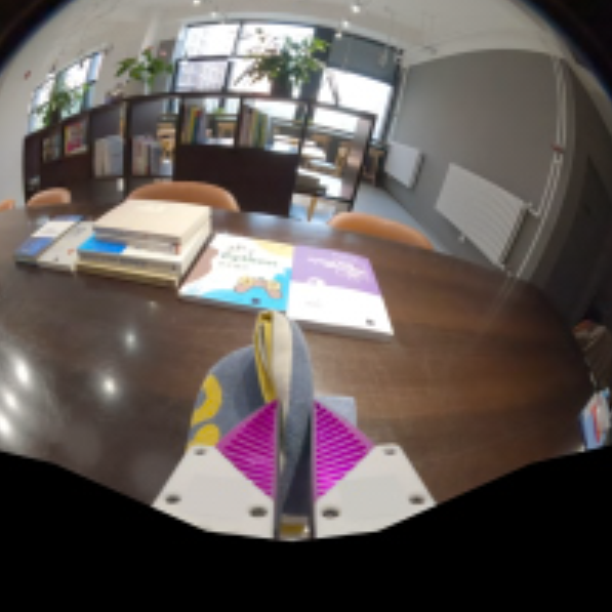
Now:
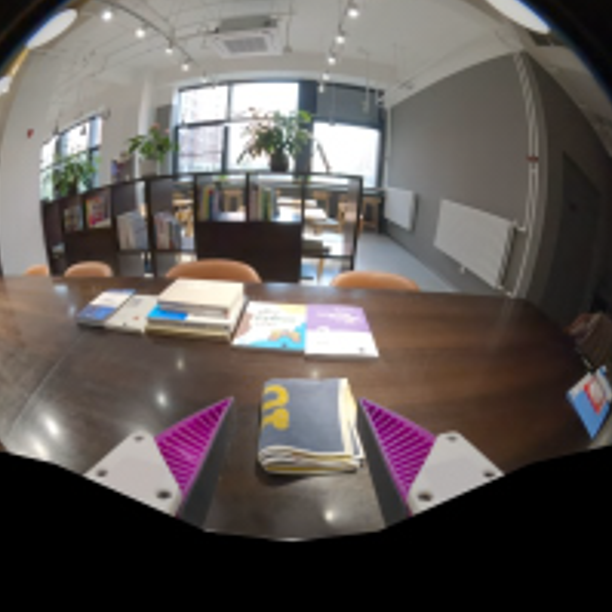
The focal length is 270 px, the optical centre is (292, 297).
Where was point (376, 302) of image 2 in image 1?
[386, 256]
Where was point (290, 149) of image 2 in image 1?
[297, 76]
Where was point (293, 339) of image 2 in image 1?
[271, 293]
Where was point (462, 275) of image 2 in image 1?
[462, 244]
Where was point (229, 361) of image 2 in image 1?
[172, 321]
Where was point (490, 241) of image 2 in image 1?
[498, 216]
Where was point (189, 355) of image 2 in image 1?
[123, 306]
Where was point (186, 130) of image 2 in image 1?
[188, 65]
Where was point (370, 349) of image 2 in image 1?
[381, 321]
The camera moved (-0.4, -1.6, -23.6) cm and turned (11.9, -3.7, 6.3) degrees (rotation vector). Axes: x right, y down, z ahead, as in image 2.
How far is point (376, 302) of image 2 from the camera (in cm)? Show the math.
Same point in image 1: (386, 256)
Lens distortion: small
Without the rotation = (386, 256) rotated by (-11.9, 3.7, -6.3) degrees = (402, 301)
Parallax in x = 402 - 376 = 26 px
Pixels from centre = 402 - 292 = 110 px
Depth = (focal length * move right - pixels from centre * move ahead) / parallax = (270 * (-0.4) - 110 * (-23.6)) / 26 = (-108 - (-2596)) / 26 = 2488 / 26 = 95.7 cm
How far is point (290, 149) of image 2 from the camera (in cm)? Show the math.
Same point in image 1: (297, 76)
Lens distortion: too large to triangulate
Depth by eye ~ 171.4 cm
